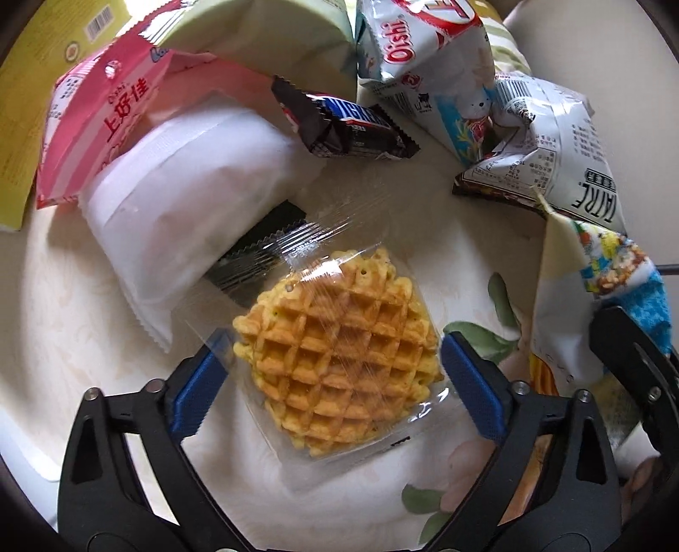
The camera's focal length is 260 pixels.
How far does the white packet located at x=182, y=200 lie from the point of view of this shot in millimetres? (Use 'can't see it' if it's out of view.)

99 mm

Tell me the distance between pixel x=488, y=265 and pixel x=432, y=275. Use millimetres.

34 mm

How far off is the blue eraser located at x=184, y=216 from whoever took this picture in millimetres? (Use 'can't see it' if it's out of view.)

can't see it

